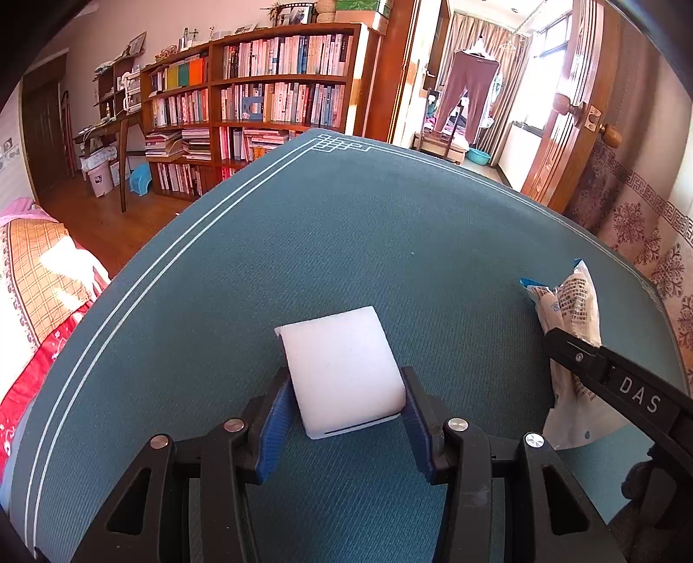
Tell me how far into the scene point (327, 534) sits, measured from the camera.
Close to 0.08 metres.
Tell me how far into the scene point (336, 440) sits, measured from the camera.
Close to 0.11 metres.
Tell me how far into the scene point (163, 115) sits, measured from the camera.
Close to 1.13 metres.
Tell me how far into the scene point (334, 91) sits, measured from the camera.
Close to 0.87 metres.
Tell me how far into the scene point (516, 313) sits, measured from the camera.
Close to 0.17 metres.
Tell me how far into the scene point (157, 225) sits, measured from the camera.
Close to 1.34 metres.
